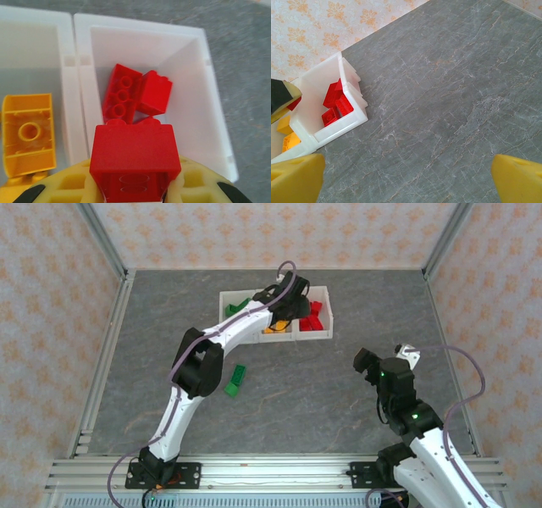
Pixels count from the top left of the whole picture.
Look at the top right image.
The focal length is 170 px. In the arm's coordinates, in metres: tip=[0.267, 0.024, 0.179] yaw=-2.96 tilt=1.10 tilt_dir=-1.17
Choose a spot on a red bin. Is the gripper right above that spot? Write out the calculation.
Red bin: pixel (334, 129)
Where the gripper would land: (458, 191)
Offset right in the image ≈ -0.206 m
Offset up in the image ≈ 0.110 m
Image right, in the arm's axes = (cos(yaw), sin(yaw)) = (cos(-2.96), sin(-2.96)) = (-0.984, -0.181)
Image up, in the arm's axes = (-sin(yaw), cos(yaw)) = (0.181, -0.984)
Move = offset right × image right + offset up × image up = -0.206 × (-0.984, -0.181) + 0.110 × (0.181, -0.984) = (0.223, -0.071) m
Goal = tip + move = (0.267, 0.024) + (0.223, -0.071) = (0.490, -0.047) m
Length of the move = √(0.223² + (-0.071)²) = 0.234 m
Lined up (within 0.02 m)? 0.234 ≥ 0.02, so no
